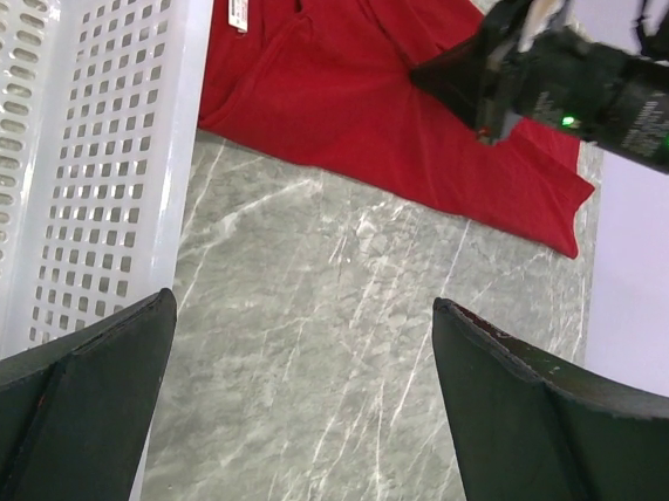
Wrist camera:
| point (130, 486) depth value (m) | 0.115 |
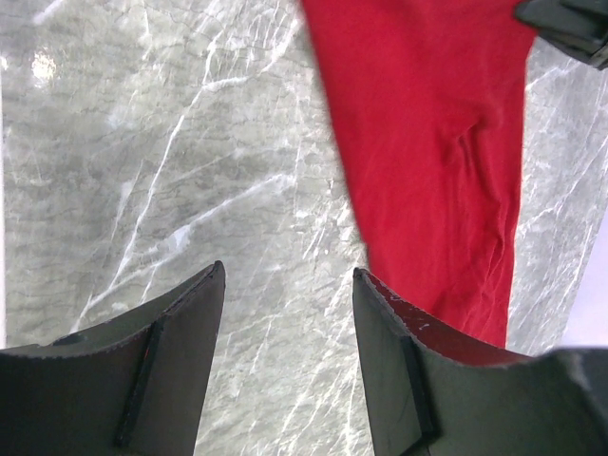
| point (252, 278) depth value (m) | 0.276 |
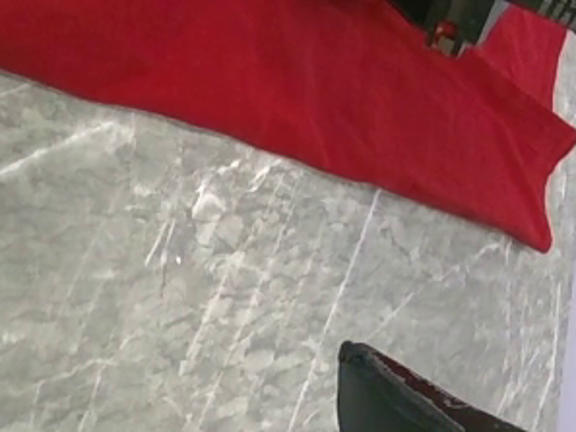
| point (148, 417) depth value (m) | 0.371 |
